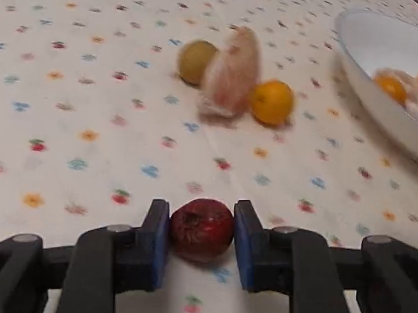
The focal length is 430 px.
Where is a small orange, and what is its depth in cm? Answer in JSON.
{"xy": [271, 102], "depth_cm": 23.1}
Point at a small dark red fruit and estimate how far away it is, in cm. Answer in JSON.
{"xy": [201, 236], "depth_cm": 13.9}
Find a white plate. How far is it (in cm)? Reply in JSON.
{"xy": [381, 36], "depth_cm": 34.5}
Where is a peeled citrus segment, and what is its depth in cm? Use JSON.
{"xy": [233, 82], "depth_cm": 22.2}
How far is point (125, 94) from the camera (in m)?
0.228
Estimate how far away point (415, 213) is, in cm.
21.6
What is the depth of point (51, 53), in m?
0.237
